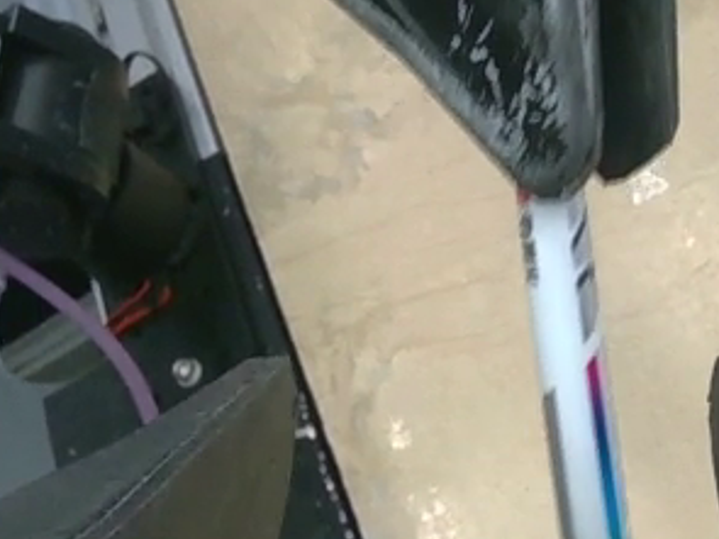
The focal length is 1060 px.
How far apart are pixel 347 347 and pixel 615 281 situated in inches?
5.06

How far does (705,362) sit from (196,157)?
0.958 feet

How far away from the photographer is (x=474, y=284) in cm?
48.0

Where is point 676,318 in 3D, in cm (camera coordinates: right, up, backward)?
(13.2, -2.0, -43.0)

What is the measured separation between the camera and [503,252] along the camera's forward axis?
0.48 m

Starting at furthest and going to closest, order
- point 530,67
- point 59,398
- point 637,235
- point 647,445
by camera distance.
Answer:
point 59,398, point 637,235, point 647,445, point 530,67

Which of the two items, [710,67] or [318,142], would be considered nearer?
[710,67]

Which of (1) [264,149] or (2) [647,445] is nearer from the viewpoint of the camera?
(2) [647,445]

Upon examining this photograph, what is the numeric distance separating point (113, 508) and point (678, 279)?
0.38 meters

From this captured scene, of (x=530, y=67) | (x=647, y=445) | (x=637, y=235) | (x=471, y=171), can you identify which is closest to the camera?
(x=530, y=67)

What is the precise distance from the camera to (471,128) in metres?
0.14

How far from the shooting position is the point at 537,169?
13.7 centimetres

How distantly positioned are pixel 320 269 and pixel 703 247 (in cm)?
18.4

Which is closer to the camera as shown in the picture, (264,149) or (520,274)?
(520,274)

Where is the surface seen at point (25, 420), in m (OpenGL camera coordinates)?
(-0.162, -0.073, -0.556)

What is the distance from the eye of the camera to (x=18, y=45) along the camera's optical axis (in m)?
0.45

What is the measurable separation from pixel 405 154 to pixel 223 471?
16.50 inches

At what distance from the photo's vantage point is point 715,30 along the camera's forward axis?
1.539 ft

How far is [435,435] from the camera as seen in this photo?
18.16 inches

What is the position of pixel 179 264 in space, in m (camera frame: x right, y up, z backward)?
(-0.087, 0.003, -0.544)

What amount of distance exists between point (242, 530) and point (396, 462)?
0.35 metres

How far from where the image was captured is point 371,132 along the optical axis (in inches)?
21.18

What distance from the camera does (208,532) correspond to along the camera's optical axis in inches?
4.26
